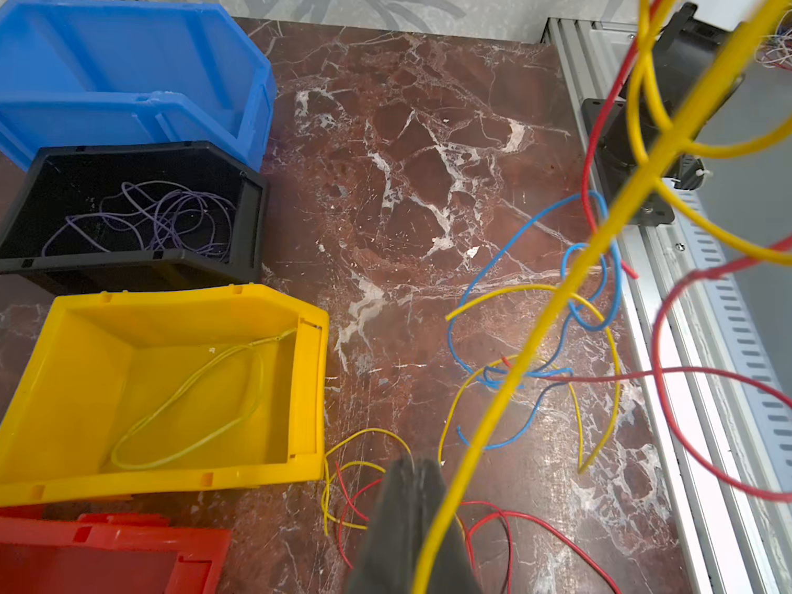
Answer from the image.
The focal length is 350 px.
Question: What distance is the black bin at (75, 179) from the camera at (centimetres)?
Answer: 32.5

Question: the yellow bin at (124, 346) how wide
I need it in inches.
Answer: 4.9

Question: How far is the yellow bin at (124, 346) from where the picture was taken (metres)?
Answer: 0.296

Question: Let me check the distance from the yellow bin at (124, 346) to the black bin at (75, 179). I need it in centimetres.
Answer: 15.9

